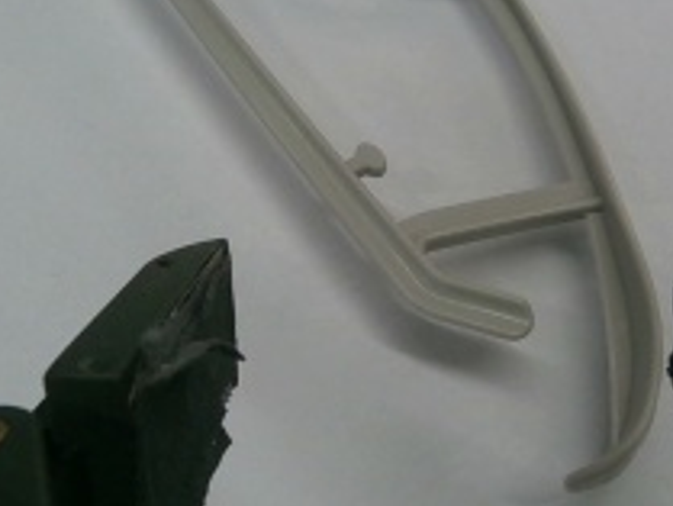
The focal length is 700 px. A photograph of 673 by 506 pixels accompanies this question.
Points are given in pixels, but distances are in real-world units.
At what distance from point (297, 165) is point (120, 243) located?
5.5 cm

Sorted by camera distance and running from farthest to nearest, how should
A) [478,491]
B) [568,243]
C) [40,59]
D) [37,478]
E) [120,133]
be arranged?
[40,59]
[120,133]
[568,243]
[478,491]
[37,478]

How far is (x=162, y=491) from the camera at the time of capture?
7.5 cm

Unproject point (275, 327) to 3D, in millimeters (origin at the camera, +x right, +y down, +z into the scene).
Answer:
(-16, 19, 185)

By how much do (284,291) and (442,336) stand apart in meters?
0.044

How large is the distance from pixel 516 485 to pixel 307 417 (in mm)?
52

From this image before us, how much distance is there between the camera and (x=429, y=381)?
0.562 ft

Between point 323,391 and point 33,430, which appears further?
point 323,391

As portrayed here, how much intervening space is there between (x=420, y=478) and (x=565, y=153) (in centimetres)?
10.0

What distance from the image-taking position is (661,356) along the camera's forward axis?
0.520 feet

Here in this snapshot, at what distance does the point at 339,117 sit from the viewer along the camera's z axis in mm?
216

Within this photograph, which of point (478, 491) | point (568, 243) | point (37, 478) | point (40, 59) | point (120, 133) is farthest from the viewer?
point (40, 59)

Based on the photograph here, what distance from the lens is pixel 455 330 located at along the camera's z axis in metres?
0.177

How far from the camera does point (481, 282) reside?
18.3cm

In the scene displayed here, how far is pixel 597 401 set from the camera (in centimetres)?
16.2

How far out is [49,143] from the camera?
0.746 feet

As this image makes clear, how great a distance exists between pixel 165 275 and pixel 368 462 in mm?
92

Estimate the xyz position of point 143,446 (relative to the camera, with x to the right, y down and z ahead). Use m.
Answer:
(-0.019, 0.019, 0.071)

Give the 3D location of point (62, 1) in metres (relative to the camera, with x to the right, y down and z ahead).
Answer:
(-0.098, -0.090, 0.260)

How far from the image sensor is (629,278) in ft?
0.566

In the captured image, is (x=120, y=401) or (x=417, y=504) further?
(x=417, y=504)

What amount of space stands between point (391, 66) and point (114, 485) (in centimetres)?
17.7

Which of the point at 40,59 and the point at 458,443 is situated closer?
the point at 458,443
